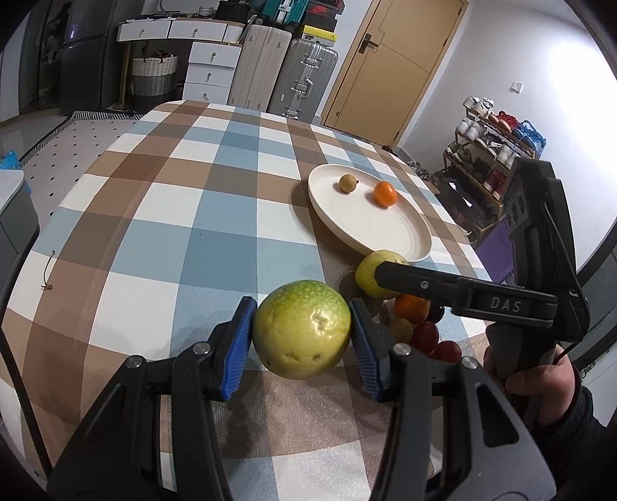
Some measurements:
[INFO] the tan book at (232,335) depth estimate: Not in view.
